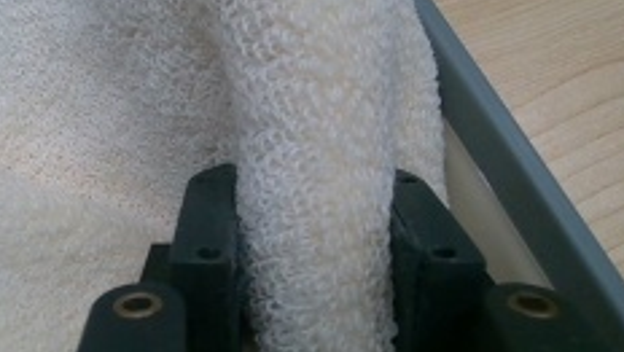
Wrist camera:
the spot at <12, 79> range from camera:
13 cm
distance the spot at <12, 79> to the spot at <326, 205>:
9 cm
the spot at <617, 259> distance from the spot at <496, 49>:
9 cm
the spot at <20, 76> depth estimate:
13 cm
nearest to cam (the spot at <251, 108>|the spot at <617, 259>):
The spot at <251, 108>
